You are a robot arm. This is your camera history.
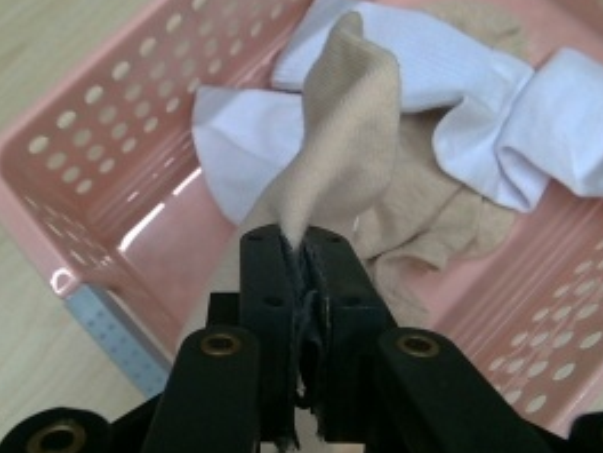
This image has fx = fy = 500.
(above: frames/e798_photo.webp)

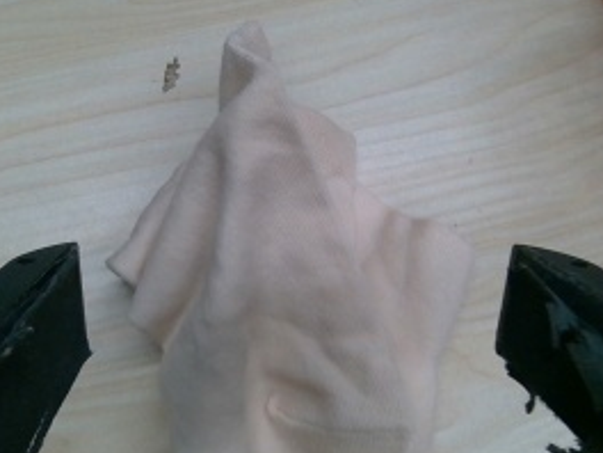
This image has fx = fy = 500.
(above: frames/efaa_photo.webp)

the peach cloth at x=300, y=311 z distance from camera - 0.14 m
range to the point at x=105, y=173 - 0.18 m
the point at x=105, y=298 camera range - 0.16 m
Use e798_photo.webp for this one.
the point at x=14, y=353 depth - 0.23 m
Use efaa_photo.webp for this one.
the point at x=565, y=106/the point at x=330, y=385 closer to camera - the point at x=330, y=385
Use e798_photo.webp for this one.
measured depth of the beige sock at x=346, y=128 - 0.13 m
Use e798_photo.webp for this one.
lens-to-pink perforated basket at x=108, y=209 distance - 0.25 m
